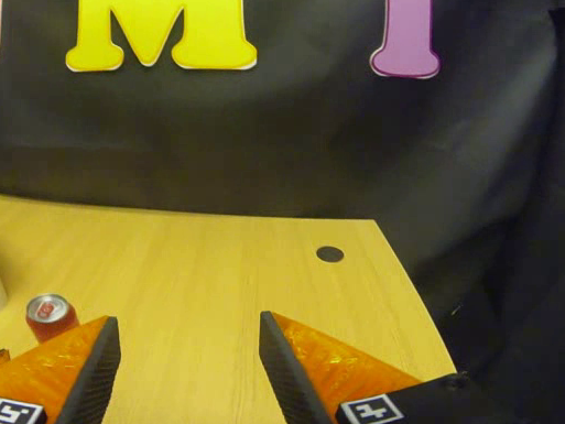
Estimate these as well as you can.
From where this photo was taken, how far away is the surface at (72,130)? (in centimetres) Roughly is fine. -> 57
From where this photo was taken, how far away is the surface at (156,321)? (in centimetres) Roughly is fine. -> 46
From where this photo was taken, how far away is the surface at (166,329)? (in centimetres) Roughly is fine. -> 45
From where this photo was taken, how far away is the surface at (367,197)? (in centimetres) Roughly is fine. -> 76
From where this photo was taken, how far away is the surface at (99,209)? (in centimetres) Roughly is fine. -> 69
